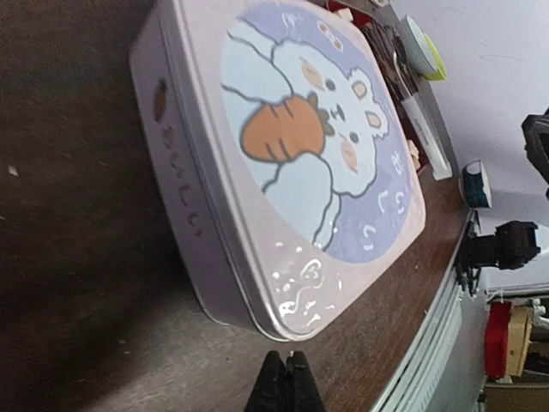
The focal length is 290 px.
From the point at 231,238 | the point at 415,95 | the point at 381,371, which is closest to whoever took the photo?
the point at 231,238

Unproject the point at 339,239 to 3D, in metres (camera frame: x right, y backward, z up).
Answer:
(0.026, -0.129, -0.012)

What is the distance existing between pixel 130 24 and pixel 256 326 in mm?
184

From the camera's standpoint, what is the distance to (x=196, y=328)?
140 millimetres

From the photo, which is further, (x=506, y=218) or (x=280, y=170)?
(x=506, y=218)

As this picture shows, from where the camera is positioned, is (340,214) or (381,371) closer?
(340,214)

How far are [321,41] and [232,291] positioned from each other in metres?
0.148

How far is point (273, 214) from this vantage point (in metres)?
0.106

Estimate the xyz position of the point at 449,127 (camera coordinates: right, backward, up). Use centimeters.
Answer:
(42.6, -63.0, 22.1)

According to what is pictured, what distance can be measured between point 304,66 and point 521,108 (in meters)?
0.680

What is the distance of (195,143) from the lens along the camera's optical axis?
0.101 meters

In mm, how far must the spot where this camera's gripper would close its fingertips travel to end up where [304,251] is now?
44

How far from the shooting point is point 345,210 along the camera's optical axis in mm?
135

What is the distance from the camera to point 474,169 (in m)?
0.532

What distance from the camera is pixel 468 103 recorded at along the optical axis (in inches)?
22.59

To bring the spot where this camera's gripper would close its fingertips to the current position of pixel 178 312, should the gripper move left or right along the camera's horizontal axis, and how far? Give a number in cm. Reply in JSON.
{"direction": "left", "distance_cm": 5.4}

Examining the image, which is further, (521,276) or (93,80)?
(521,276)

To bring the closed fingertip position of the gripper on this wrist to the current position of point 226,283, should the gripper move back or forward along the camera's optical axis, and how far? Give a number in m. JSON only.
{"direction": "forward", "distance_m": 0.021}

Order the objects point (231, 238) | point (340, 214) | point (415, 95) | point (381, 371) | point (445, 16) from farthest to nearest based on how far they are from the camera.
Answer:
1. point (445, 16)
2. point (415, 95)
3. point (381, 371)
4. point (340, 214)
5. point (231, 238)

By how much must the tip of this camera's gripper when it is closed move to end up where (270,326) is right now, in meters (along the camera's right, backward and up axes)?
(-0.005, -0.010, 0.011)

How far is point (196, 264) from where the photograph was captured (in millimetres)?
132

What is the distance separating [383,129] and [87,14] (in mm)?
204

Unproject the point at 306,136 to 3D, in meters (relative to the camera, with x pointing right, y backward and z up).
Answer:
(0.011, -0.125, 0.035)

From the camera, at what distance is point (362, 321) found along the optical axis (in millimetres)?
237

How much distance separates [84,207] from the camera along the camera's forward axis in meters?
0.112

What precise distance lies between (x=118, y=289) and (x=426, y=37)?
0.685 metres

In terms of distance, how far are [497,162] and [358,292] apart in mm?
684
